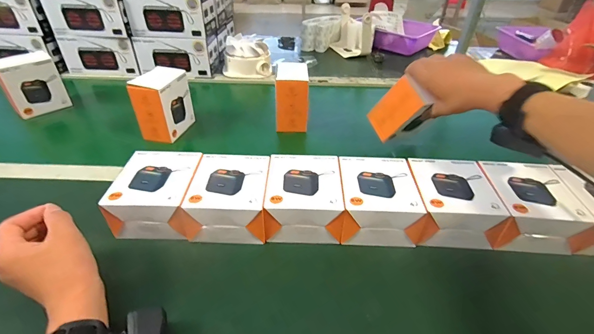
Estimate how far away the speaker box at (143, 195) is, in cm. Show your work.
Endpoints: (114, 236), (202, 154)
True span ~ 16.6 cm
Span in the image = sqrt((202 - 114)**2 + (236 - 154)**2) = 120 px
Focal length ~ 320 px
Distance from the camera = focal length * true span / span in the image = 320 * 16.6 / 120 = 44.3 cm
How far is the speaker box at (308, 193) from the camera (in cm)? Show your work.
Endpoints: (303, 155), (303, 243)
True span ~ 12.2 cm
Span in the image = 243 - 155 = 88 px
Distance from the camera = focal length * true span / span in the image = 320 * 12.2 / 88 = 44.4 cm
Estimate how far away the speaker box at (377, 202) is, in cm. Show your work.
Endpoints: (382, 157), (382, 246)
True span ~ 12.2 cm
Span in the image = 246 - 157 = 89 px
Distance from the camera = focal length * true span / span in the image = 320 * 12.2 / 89 = 43.9 cm
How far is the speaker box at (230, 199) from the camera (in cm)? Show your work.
Endpoints: (225, 154), (225, 243)
True span ~ 12.2 cm
Span in the image = 243 - 154 = 89 px
Distance from the camera = focal length * true span / span in the image = 320 * 12.2 / 89 = 43.9 cm
